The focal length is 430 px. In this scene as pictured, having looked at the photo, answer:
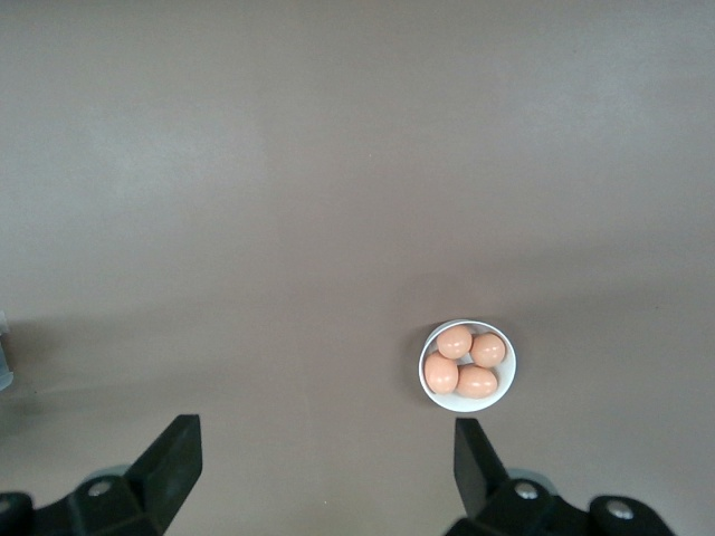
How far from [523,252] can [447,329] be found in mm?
138

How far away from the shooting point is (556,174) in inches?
20.70

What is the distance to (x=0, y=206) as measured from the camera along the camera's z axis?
1.769 feet

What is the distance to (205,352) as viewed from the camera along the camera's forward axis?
22.49 inches

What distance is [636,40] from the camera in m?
0.498

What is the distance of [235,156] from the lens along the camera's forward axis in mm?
526

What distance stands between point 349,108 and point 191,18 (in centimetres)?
21.0

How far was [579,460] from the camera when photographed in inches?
23.18

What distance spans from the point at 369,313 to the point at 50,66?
485 millimetres

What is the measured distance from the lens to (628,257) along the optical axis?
54.3 cm

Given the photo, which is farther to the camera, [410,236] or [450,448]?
[450,448]

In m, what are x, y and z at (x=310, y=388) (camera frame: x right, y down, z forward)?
(-0.067, 0.158, 0.578)

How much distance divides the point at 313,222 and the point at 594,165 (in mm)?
352

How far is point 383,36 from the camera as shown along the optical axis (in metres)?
0.500

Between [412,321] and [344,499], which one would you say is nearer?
[412,321]

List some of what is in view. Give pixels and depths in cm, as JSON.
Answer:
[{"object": "bowl", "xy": [467, 367], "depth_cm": 52.7}]

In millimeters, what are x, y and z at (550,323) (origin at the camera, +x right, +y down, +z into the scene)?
(246, 69, 558)
